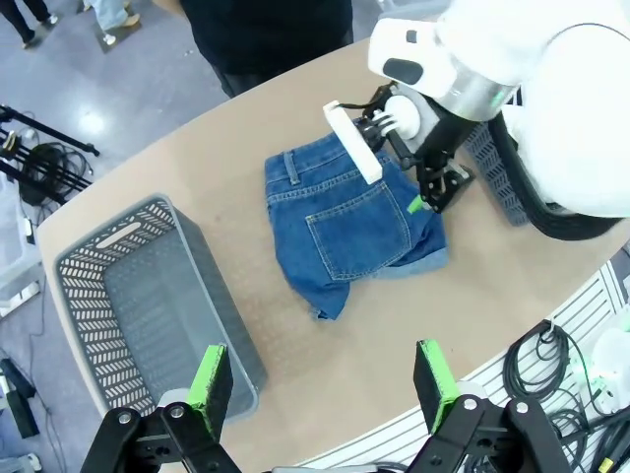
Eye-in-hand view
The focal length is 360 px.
Q: Compared to point column 316, row 401, how much farther from the lens is point column 26, row 128, in mm?
A: Depth difference is 1093mm.
Q: Compared to point column 353, row 230, how much farther from the lens is point column 33, row 115, in mm?
A: Depth difference is 1135mm.
Q: Compared to point column 573, row 263, how much farther from the lens is point column 96, row 70, in mm?
A: Depth difference is 1130mm.
